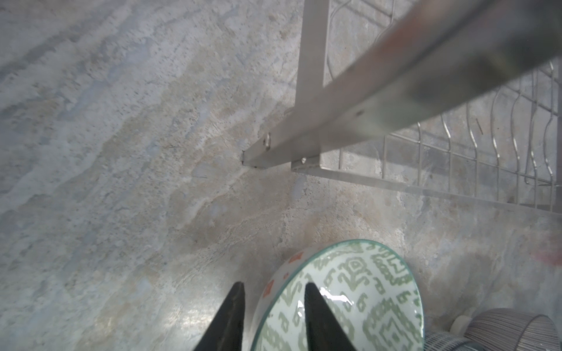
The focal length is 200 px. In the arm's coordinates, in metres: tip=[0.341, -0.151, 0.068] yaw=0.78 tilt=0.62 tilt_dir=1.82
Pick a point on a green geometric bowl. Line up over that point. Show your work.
Green geometric bowl: at (359, 297)
Where the gripper would land: (274, 293)
Gap right in the image: about 0.083 m
Gap up in the image: about -0.033 m
Image right, in the arm's axes = (cos(yaw), sin(yaw)) = (cos(0.78), sin(0.78)) = (0.711, 0.703)
Image up, in the arm's axes = (-sin(yaw), cos(yaw)) = (-0.703, 0.711)
Move = gap right * image right + gap up * image up = 0.083 * (0.711, 0.703) + (-0.033) * (-0.703, 0.711) = (0.082, 0.035) m
Target = tip + move = (0.341, -0.151) + (0.082, 0.035) = (0.423, -0.116) m
Distance to move = sqrt(0.082^2 + 0.035^2) = 0.089 m
Lined up before moving (within 0.02 m)? 0.089 >= 0.02, so no
